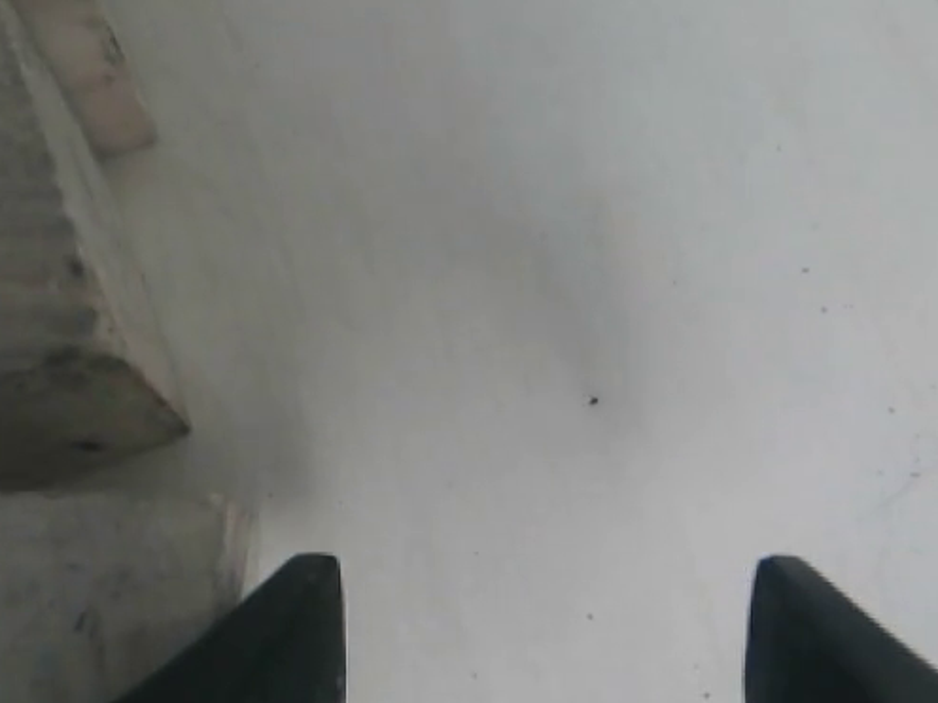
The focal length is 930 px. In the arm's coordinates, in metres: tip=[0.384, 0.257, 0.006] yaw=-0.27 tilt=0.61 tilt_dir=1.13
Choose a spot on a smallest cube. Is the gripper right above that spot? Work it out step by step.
Smallest cube: pixel (74, 630)
Where the gripper would land: (514, 607)
Offset right in the picture ≈ -0.051 m
Offset up in the picture ≈ -0.003 m
Picture right, in the arm's axes = (cos(yaw), sin(yaw)) = (cos(-0.27), sin(-0.27)) = (0.964, -0.267)
Picture up, in the arm's axes = (-sin(yaw), cos(yaw)) = (0.267, 0.964)
Move = offset right · picture right + offset up · picture up = -0.051 · (0.964, -0.267) + (-0.003) · (0.267, 0.964) = (-0.050, 0.011) m
Goal = tip + move = (0.384, 0.257) + (-0.050, 0.011) = (0.334, 0.268) m
Distance to move = √((-0.050)² + 0.011²) = 0.051 m
Lined up (within 0.02 m)? 0.051 ≥ 0.02, so no
